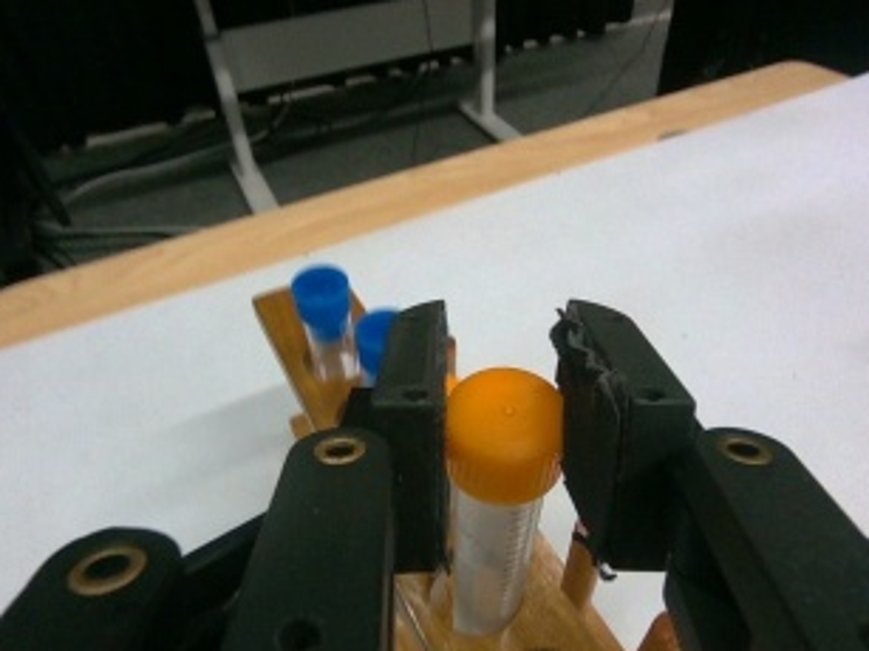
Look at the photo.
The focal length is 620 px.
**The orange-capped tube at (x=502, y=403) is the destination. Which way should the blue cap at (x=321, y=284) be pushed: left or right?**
right

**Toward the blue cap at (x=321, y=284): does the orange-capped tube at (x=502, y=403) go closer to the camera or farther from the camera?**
farther

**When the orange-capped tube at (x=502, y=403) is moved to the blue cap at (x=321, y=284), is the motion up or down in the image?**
up

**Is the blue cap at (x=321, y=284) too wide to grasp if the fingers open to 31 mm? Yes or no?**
no

